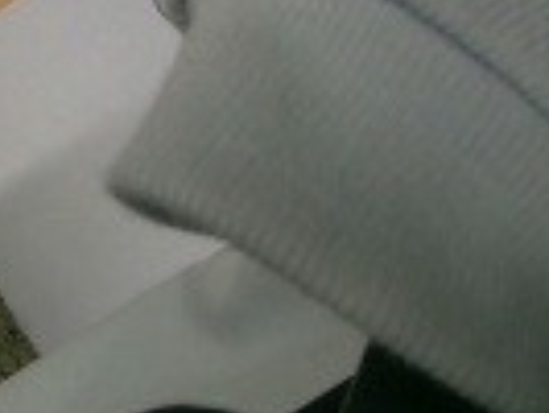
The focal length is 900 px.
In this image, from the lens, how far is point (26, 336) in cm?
37.9

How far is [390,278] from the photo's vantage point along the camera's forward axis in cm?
6.8

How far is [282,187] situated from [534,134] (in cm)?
2.0

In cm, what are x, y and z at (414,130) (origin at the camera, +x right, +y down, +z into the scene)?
(1.1, -0.6, 6.8)

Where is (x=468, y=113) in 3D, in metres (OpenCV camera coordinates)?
(0.015, -0.007, 0.068)

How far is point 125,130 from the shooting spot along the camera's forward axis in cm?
37.5

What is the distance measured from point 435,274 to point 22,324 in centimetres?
33.1

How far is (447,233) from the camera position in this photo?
68mm

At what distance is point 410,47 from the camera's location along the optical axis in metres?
0.069

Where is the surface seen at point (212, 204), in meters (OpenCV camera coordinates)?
(-0.004, 0.000, 0.070)

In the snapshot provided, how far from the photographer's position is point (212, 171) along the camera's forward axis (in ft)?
0.231

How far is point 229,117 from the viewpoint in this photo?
0.071 metres

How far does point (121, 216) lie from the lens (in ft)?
1.220

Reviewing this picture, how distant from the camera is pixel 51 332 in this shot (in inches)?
14.81
